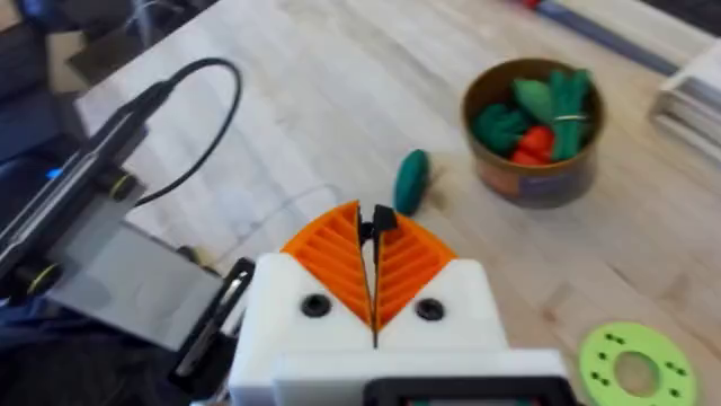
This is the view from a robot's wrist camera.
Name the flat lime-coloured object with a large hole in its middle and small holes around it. A ring-shaped disc
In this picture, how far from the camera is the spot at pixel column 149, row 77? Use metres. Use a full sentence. The estimated depth of the spot at pixel column 149, row 77 from the camera is 0.745 meters.
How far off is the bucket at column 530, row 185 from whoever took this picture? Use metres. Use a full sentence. Seen from the camera, the bucket at column 530, row 185 lies at a depth of 0.422 meters.
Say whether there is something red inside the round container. Yes, there is.
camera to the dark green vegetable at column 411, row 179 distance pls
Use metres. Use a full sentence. Along the camera's viewing axis, the dark green vegetable at column 411, row 179 is 0.489 meters out.
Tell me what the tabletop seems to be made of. The tabletop seems to be made of light-coloured wood.
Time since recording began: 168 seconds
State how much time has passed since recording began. 168 seconds have passed since recording began.
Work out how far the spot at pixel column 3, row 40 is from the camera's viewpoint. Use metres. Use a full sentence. As far as I can tell, the spot at pixel column 3, row 40 is 0.851 meters from the camera.
